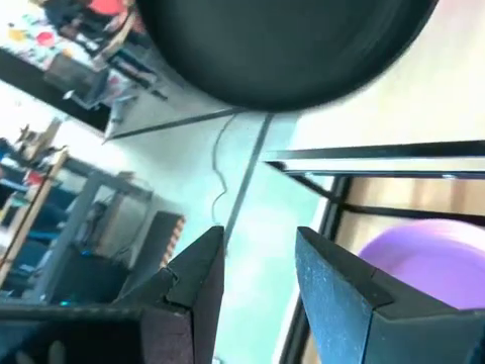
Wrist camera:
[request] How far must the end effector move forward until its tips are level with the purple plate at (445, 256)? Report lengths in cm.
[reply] 19.9cm
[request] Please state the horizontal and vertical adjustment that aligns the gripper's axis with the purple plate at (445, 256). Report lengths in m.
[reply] right by 0.210m and down by 0.132m
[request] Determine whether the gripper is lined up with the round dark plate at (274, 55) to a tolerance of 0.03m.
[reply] nope
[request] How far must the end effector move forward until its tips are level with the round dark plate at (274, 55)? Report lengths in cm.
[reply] 13.7cm
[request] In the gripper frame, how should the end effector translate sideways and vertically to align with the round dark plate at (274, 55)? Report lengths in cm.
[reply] right by 1.6cm and up by 6.2cm
